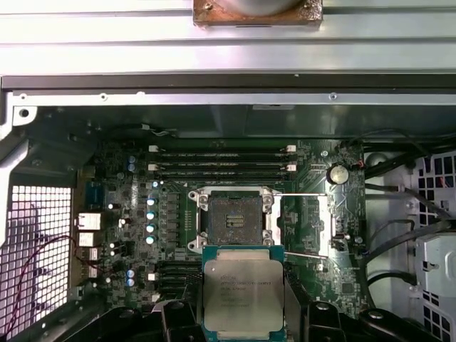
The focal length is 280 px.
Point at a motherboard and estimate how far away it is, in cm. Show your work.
Position in the image: (178, 196)
Edges: (107, 223), (365, 228)
Size in pixels = √((365 − 107)² + (228 − 223)²) = 258 px
True size ≈ 28.4 cm
Distance = focal length × true size ÷ size in pixels = 280 × 28.4 ÷ 258 = 30.8 cm
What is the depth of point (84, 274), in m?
0.294
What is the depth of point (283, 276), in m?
0.152
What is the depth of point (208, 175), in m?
0.314
